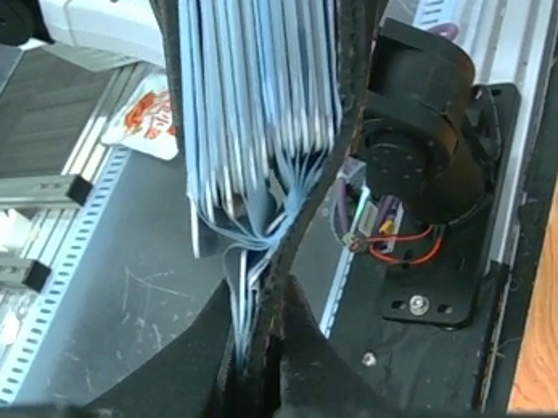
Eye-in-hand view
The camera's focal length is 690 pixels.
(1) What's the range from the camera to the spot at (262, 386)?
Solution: ~0.085 m
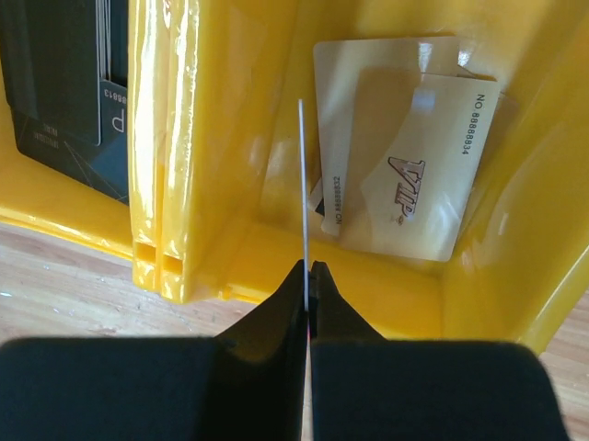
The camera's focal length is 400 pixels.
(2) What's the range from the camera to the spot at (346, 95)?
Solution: ~0.156 m
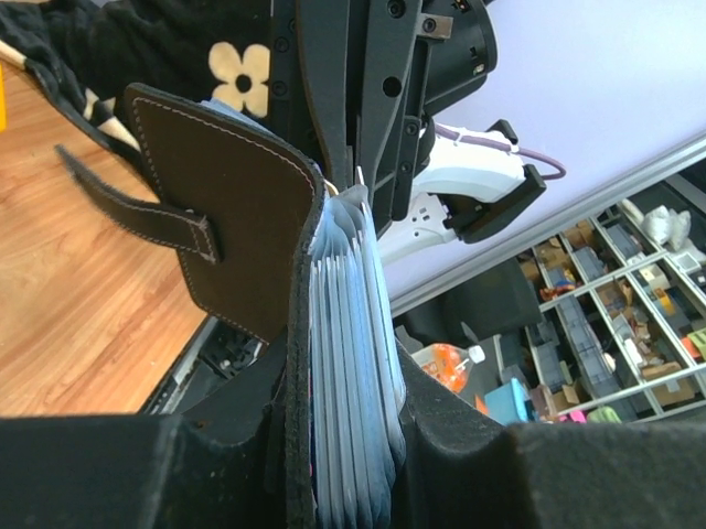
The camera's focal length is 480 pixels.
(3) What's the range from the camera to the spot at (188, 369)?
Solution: ~0.578 m
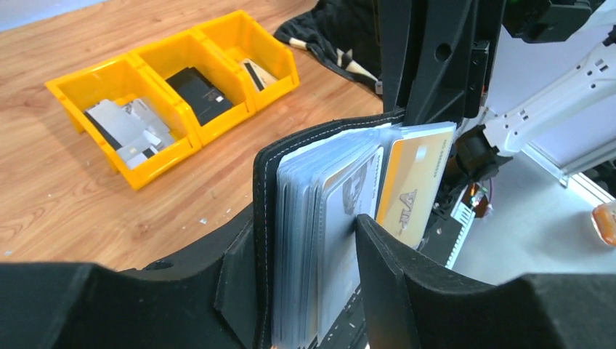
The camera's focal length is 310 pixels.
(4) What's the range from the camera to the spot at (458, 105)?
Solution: ~0.205 m
